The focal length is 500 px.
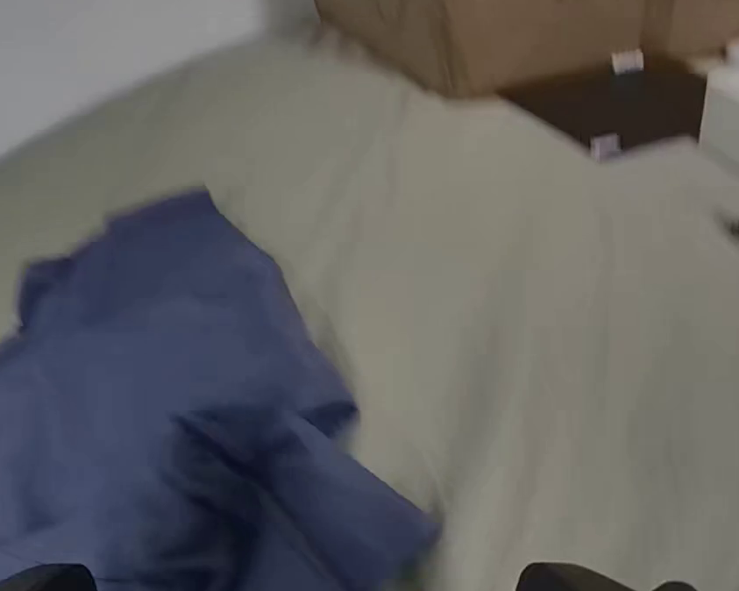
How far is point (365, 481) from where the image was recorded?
0.209 metres

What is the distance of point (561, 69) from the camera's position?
49.5 cm

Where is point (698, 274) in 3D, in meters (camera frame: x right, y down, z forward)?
(0.207, -0.019, 0.273)

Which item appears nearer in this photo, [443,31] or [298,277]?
[298,277]

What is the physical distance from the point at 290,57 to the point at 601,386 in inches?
23.89

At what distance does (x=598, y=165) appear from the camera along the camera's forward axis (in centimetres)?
36.3

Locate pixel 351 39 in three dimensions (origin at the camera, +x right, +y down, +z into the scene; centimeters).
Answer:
(-1.7, -36.7, 66.2)

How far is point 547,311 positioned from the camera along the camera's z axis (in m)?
0.272

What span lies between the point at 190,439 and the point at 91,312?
15.5 centimetres

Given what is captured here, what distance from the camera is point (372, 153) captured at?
16.60 inches

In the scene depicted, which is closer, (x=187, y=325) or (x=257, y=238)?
(x=187, y=325)

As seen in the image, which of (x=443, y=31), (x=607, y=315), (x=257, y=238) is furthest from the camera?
(x=443, y=31)

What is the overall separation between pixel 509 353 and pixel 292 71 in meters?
0.506

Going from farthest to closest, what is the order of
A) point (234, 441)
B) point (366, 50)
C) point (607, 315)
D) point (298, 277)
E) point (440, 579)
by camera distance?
point (366, 50)
point (298, 277)
point (607, 315)
point (234, 441)
point (440, 579)

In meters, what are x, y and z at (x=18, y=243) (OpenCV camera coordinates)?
(-0.381, -0.068, 0.456)

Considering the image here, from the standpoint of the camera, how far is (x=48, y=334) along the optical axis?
317 mm

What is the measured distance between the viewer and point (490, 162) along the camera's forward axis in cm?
38.5

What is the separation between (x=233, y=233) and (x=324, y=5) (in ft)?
2.286

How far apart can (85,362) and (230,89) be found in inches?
17.83

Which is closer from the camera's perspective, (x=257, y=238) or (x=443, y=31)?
(x=257, y=238)

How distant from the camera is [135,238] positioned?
371mm

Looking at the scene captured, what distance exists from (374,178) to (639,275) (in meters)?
0.210

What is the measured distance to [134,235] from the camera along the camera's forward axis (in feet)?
1.223
